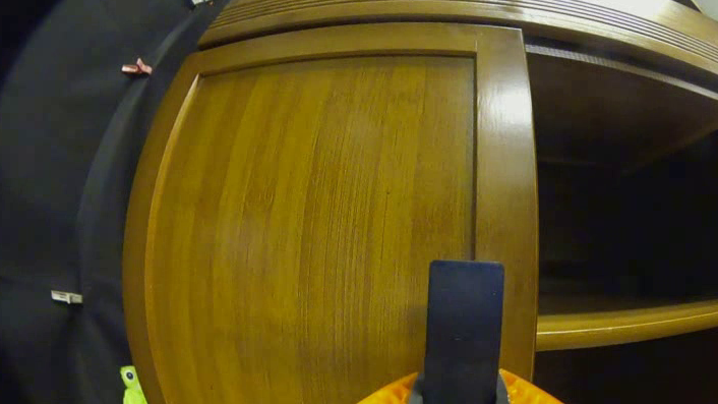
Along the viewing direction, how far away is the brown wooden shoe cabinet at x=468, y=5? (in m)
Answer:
0.195 meters.
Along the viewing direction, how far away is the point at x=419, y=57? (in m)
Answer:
0.191 meters.
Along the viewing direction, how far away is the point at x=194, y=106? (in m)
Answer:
0.224 meters.
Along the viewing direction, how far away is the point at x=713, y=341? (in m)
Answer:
0.160 meters.
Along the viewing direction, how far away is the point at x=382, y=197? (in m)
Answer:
0.176 meters.
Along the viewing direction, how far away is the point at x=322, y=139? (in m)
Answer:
0.193 meters.
